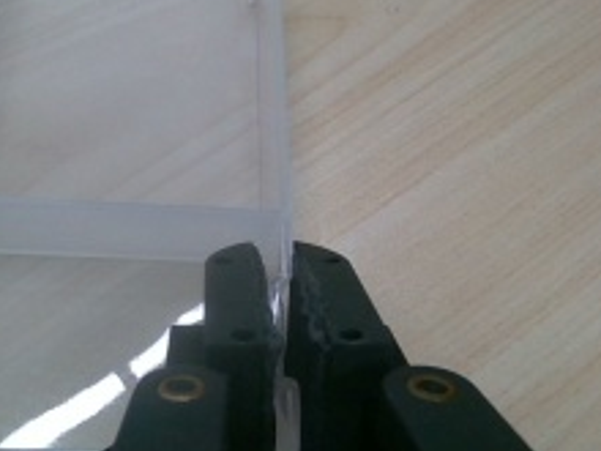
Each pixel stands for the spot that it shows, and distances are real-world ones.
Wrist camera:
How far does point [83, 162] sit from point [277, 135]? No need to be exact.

Roughly 4 centimetres.

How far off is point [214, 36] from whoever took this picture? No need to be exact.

Roughly 15 centimetres.

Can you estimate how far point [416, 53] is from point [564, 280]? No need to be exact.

Roughly 7 centimetres.

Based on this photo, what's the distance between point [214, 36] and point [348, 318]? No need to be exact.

Roughly 10 centimetres.

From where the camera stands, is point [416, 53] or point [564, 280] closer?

Point [564, 280].

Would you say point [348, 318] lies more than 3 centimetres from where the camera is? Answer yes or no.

Yes.

